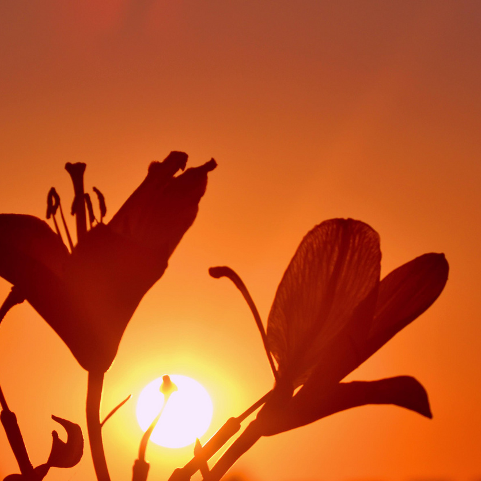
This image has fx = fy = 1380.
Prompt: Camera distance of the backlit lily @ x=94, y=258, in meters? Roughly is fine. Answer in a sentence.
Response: The distance from the camera to the backlit lily @ x=94, y=258 is 0.27 m.

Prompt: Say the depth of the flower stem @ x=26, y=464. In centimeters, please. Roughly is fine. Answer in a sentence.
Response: Seen from the camera, the flower stem @ x=26, y=464 lies at a depth of 28 cm.

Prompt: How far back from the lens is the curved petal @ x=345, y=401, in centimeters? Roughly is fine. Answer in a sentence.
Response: Looking through the camera, the curved petal @ x=345, y=401 is about 27 cm away.

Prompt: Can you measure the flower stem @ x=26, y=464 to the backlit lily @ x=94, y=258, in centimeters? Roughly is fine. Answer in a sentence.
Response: The real-world distance between the flower stem @ x=26, y=464 and the backlit lily @ x=94, y=258 is approximately 5 cm.

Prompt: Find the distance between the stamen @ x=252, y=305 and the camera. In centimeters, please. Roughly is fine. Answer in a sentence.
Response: The distance between the lens and the stamen @ x=252, y=305 is 29 cm.

